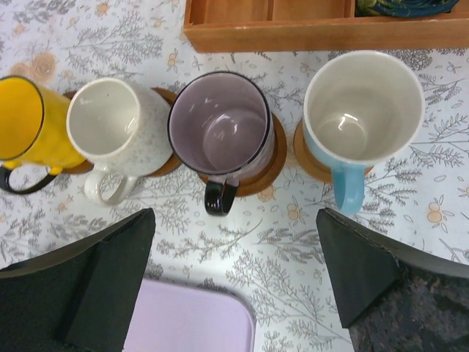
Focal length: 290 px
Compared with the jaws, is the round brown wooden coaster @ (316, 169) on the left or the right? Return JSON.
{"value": "right"}
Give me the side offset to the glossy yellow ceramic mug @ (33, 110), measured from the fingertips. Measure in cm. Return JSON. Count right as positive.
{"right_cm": -24.2}
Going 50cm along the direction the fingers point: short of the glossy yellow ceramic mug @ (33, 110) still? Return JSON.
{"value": false}
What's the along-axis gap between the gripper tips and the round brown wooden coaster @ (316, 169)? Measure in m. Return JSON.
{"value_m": 0.123}
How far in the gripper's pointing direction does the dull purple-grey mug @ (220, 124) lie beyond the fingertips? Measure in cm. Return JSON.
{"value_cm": 17.4}
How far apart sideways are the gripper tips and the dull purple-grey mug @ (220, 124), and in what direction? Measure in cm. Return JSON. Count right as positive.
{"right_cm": -1.8}
